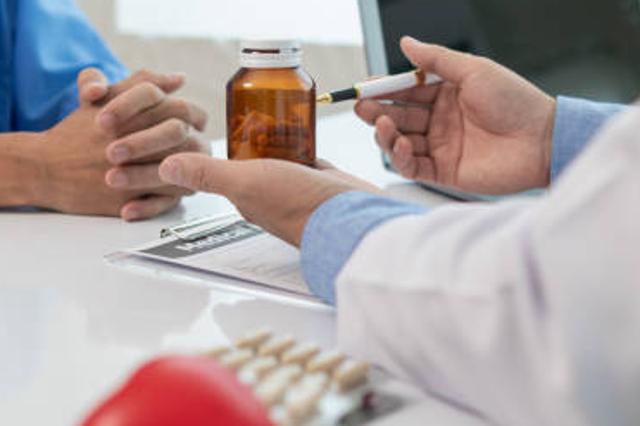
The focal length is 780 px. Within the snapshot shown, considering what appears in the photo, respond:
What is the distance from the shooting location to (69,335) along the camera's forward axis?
520mm

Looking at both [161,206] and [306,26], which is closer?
[161,206]

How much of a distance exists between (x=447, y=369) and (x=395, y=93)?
61 cm

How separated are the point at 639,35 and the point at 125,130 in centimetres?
83

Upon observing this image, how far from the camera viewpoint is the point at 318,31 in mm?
2281

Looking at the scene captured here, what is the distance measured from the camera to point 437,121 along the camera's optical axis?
0.98 meters

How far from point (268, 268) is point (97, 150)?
302mm

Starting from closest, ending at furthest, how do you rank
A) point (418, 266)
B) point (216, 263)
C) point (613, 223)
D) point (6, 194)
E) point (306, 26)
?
point (613, 223)
point (418, 266)
point (216, 263)
point (6, 194)
point (306, 26)

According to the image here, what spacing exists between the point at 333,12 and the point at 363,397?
196 centimetres

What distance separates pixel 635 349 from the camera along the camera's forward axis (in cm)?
33

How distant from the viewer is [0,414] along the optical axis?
0.41 meters

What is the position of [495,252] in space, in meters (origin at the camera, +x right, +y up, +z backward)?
(0.09, -0.02, -0.39)

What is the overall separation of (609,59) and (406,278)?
0.92 metres

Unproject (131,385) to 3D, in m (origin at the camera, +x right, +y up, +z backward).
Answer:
(-0.07, -0.07, -0.30)

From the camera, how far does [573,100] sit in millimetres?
875

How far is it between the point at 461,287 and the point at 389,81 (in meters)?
0.53

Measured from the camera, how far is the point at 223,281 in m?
0.63

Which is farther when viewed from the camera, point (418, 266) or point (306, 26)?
point (306, 26)

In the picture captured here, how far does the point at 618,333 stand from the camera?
33 centimetres

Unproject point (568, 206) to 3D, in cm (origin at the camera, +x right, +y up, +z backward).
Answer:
(11, 0, -35)

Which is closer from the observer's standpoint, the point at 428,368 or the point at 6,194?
the point at 428,368

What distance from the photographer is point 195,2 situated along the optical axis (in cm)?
253

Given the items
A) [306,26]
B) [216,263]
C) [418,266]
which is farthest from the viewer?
[306,26]
